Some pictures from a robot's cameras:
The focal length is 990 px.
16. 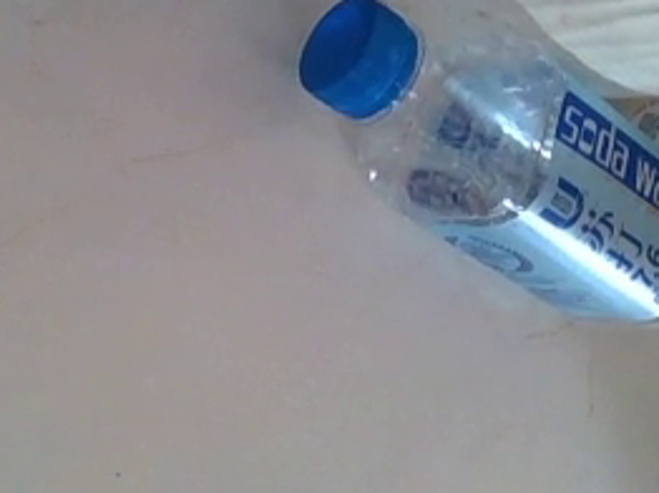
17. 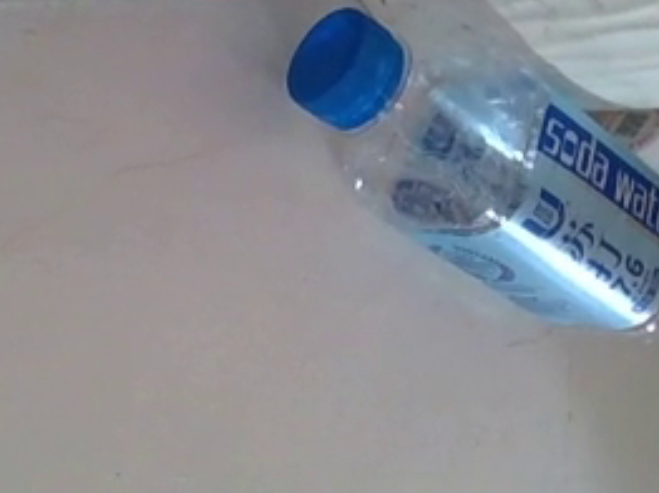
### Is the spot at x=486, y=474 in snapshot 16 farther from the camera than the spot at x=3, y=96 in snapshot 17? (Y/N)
Y

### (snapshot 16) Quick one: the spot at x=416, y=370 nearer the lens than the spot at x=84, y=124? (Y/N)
N

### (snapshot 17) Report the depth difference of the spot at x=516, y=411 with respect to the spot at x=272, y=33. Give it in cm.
7.2 cm

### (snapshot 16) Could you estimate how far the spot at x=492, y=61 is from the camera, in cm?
28.6 cm

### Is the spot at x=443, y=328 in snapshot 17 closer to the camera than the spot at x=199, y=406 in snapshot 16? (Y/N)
N

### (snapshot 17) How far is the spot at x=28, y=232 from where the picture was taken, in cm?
25.0 cm

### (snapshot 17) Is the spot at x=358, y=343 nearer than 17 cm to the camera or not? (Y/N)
N

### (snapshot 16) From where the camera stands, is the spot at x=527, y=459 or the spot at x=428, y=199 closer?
the spot at x=428, y=199

